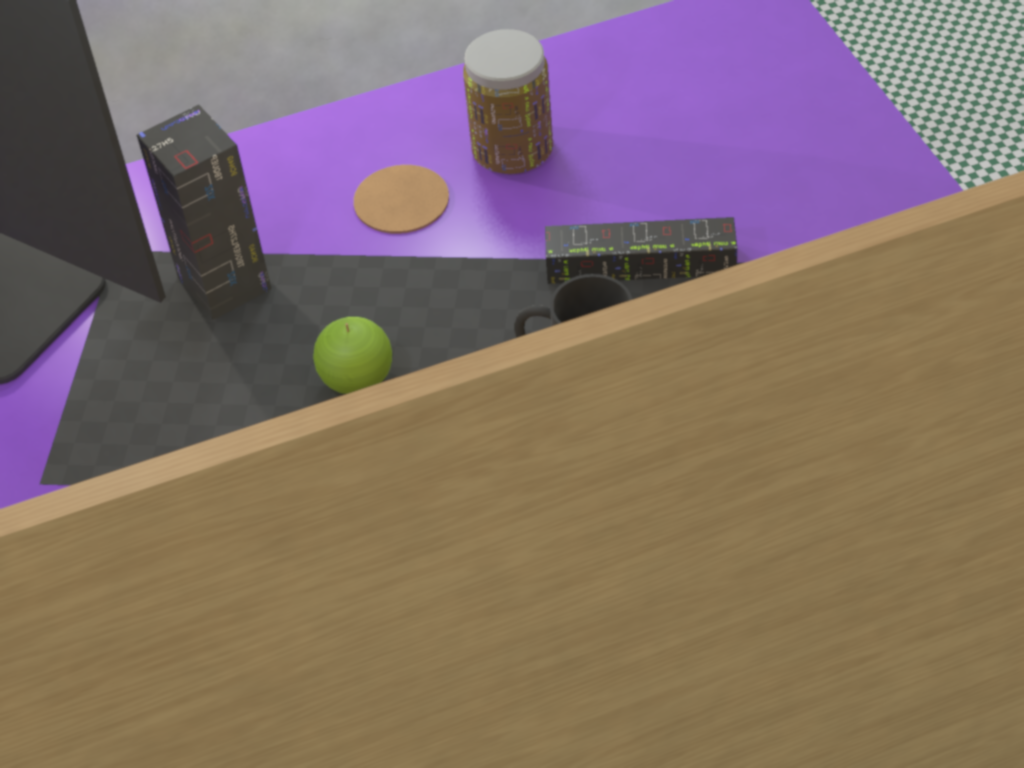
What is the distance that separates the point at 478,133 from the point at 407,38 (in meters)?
0.403

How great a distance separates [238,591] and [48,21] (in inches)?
20.66

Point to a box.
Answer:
[641,249]

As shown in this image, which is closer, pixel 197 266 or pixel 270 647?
pixel 270 647

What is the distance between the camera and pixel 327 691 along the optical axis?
1.301 m

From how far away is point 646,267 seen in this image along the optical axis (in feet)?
5.950

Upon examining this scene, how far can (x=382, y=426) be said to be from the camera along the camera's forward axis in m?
1.121

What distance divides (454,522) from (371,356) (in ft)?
1.696

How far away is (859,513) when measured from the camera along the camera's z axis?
1.392 metres

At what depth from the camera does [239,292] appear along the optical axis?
182.7 cm

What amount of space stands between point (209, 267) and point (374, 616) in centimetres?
62.1

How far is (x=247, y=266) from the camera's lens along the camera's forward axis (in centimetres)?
181.2

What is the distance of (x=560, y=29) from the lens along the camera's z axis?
2.341m

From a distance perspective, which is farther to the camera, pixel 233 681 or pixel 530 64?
pixel 530 64

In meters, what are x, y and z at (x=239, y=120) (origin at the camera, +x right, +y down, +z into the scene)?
(-0.330, -0.319, 2.257)

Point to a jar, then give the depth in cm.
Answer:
(508,101), 185.5 cm

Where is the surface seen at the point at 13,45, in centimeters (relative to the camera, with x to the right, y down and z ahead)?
(-40.1, -27.2, 150.0)

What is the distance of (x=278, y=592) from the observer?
1200 millimetres

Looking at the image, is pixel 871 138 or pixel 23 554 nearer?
pixel 23 554
